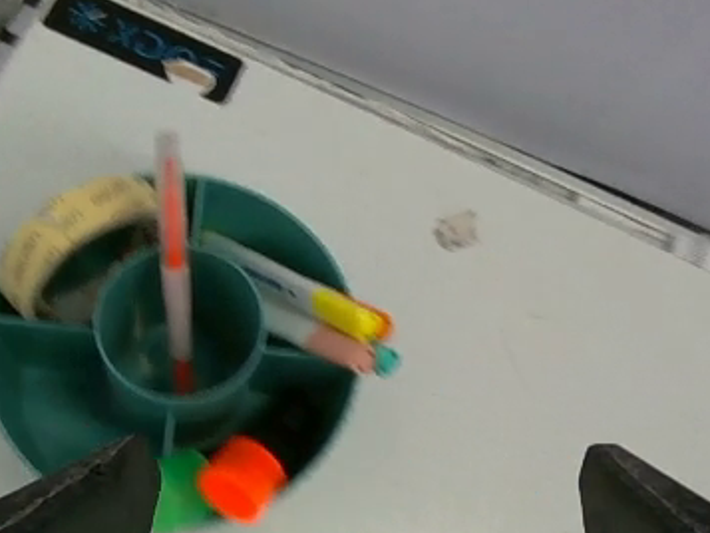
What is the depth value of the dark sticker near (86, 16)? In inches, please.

17 in

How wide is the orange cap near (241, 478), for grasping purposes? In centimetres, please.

3 cm

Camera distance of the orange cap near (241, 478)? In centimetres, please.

29 cm

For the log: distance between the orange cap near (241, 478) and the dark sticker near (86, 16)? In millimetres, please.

309 mm

